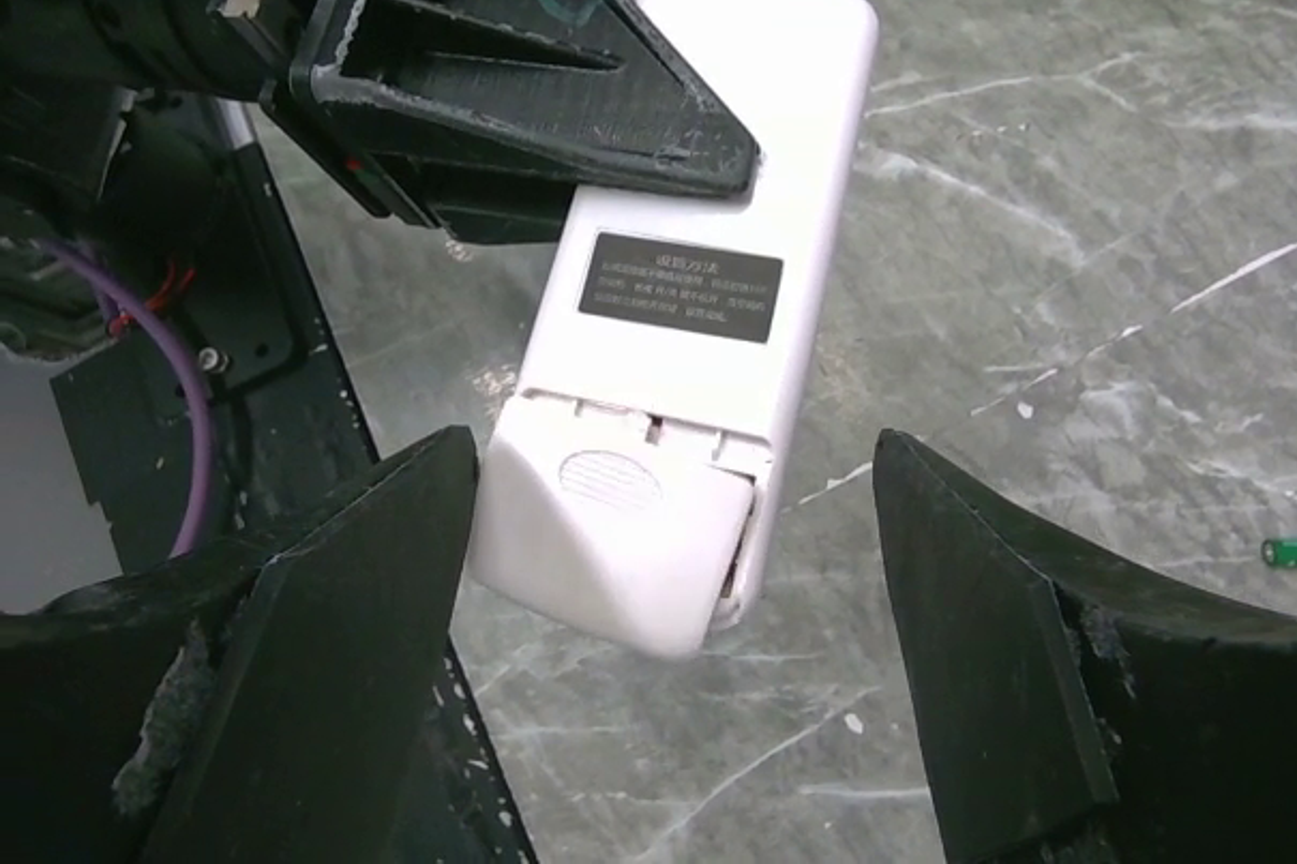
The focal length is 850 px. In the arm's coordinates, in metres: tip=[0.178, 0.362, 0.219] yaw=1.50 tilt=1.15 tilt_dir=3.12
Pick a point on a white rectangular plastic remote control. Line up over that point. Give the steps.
White rectangular plastic remote control: at (639, 444)
Spot straight below the gripper: (673, 451)
Gap right in the picture ≈ -0.006 m
Gap up in the picture ≈ 0.002 m
Picture right, in the arm's axes = (cos(yaw), sin(yaw)) = (cos(1.50), sin(1.50)) = (0.071, 0.997)
Picture up, in the arm's axes = (-sin(yaw), cos(yaw)) = (-0.997, 0.071)
Move = gap right * picture right + gap up * picture up = -0.006 * (0.071, 0.997) + 0.002 * (-0.997, 0.071) = (-0.002, -0.006) m
Goal = tip + move = (0.178, 0.362) + (-0.002, -0.006) = (0.176, 0.356) m
Distance to move = sqrt((-0.002)^2 + (-0.006)^2) = 0.006 m
Lined up to begin with (within 0.02 m)? 0.006 < 0.02, so yes
